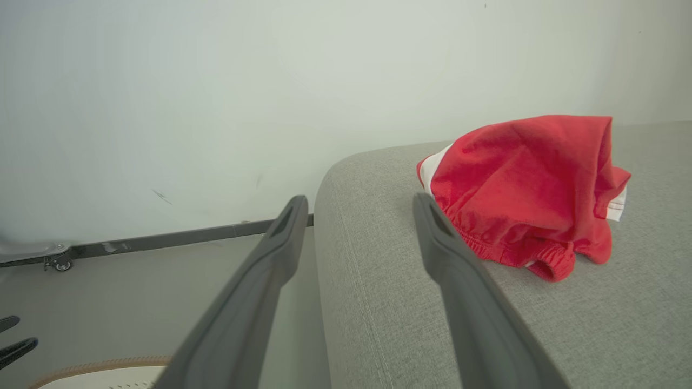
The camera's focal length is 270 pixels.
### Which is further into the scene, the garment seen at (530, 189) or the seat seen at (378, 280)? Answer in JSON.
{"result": "seat"}

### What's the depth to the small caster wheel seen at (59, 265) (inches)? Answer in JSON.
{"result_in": 29.1}

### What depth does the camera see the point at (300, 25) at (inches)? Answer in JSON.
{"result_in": 23.1}

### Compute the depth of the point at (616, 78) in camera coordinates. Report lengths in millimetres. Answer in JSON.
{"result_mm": 761}

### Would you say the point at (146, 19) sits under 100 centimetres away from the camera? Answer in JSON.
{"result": true}

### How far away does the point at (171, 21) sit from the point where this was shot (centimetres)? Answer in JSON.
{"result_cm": 54.6}

